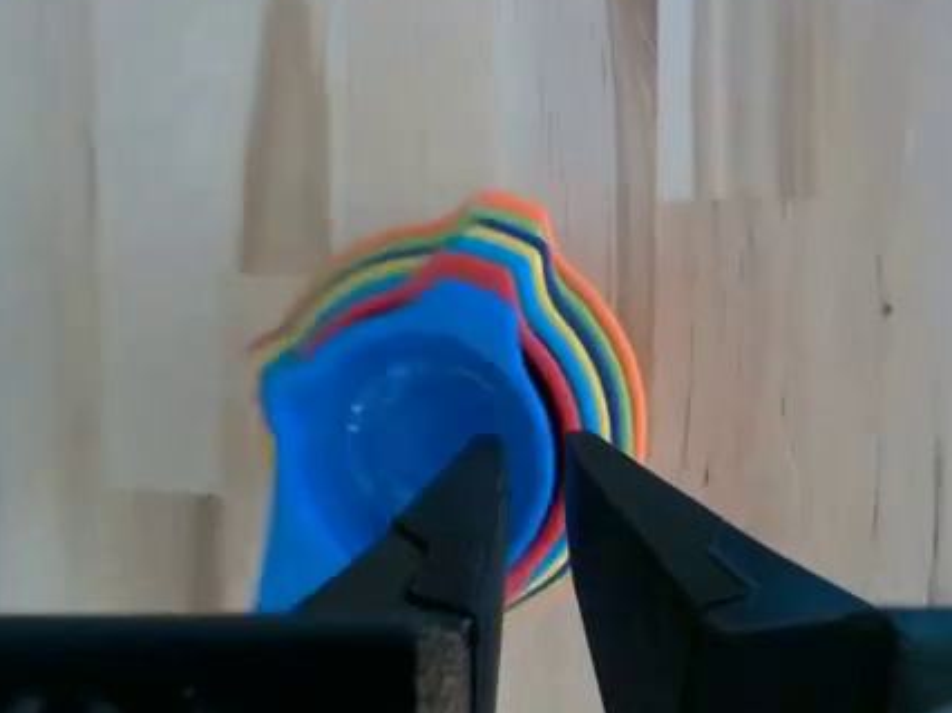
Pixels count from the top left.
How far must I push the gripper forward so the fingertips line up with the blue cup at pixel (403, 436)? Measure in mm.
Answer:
30 millimeters or so.
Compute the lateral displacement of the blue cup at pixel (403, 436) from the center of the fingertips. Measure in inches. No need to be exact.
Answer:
1 inch left, roughly.
